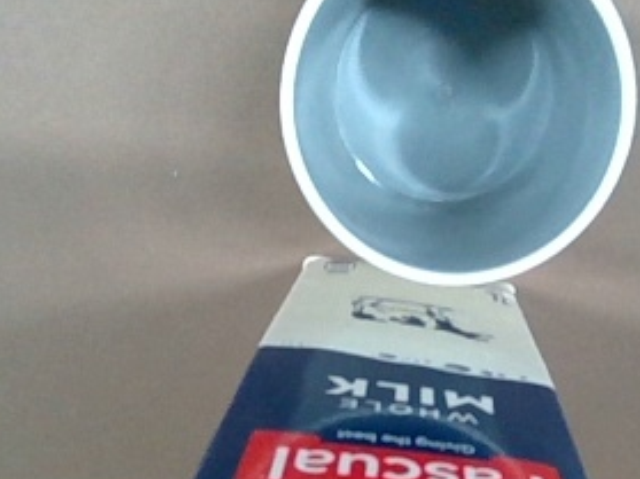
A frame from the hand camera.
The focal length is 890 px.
What depth would a depth sensor at the camera report for the spot at pixel 402,264? Report lengths in mm. -> 212 millimeters
Which is at a greater distance from the camera, the spot at pixel 19,182 or the spot at pixel 409,413? -> the spot at pixel 19,182
How far off is the spot at pixel 531,163 from whoever took this picture? Report lengths in mm. -> 284 millimeters
So how far away from us is the spot at pixel 14,101 in this picture? Report lengths in mm. -> 314 millimeters
How far away does the spot at pixel 556,454 sit from the point where this was shot? Report lengths in mm. -> 156 millimeters
What is the depth value of the spot at pixel 368,101? Report lengths in mm. -> 295 millimeters
